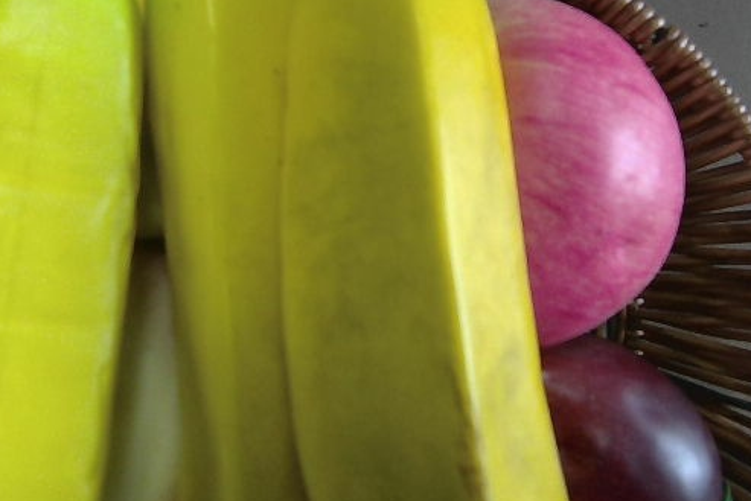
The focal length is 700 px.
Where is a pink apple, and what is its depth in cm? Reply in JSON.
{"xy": [594, 124], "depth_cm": 14.0}
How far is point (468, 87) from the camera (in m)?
0.112
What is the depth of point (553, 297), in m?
0.145
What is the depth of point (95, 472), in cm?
11.8
